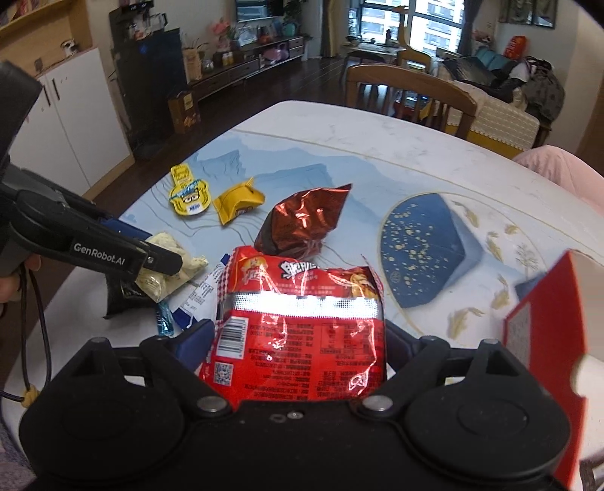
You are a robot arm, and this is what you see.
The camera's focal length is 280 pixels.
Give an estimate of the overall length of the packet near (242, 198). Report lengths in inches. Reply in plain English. About 2.1 in.
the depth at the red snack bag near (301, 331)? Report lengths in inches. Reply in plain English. Close to 4.5 in.
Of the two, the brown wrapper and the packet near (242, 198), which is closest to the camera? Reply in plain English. Should be the brown wrapper.
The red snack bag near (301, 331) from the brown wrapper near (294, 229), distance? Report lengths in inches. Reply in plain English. Around 4.5 in, point to point.
